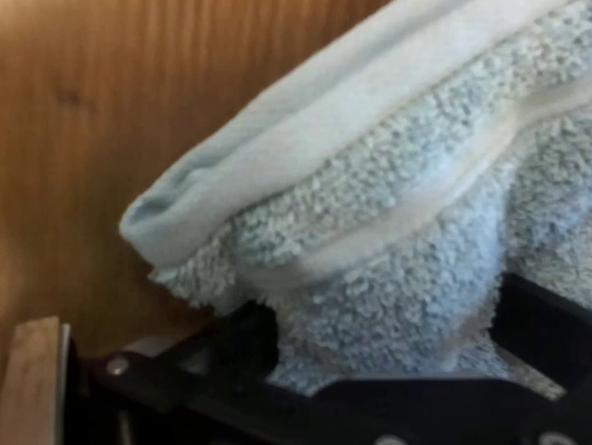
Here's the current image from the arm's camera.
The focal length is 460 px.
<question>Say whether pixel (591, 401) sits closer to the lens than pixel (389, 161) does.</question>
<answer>yes</answer>
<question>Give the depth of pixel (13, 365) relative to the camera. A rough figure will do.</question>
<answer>approx. 0.09 metres</answer>
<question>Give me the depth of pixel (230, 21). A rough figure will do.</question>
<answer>approx. 0.11 metres</answer>
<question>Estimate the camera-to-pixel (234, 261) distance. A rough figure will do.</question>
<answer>approx. 0.11 metres</answer>
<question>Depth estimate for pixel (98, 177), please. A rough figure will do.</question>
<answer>approx. 0.11 metres</answer>
